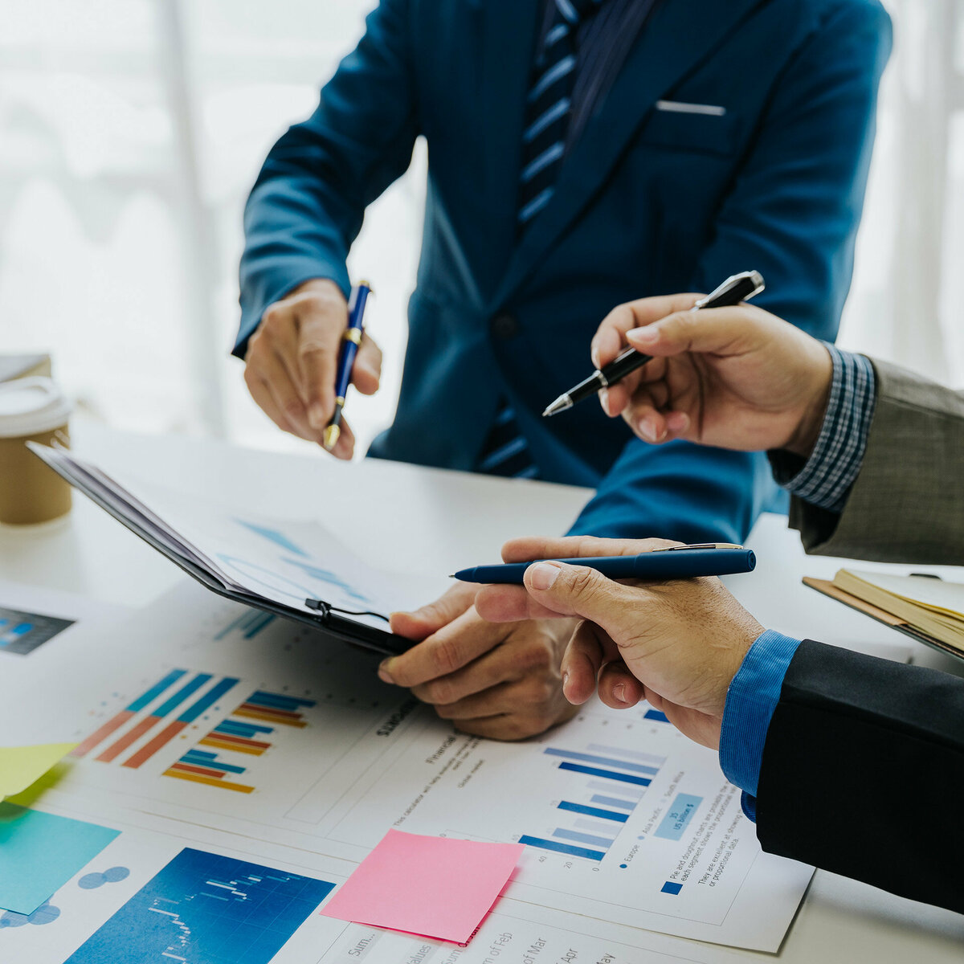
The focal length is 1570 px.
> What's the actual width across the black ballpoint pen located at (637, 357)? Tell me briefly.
The black ballpoint pen located at (637, 357): about 0.01 m.
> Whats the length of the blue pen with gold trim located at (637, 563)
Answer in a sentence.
It's 0.13 m long.
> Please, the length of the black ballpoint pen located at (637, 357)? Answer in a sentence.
I'd guess 0.14 m.
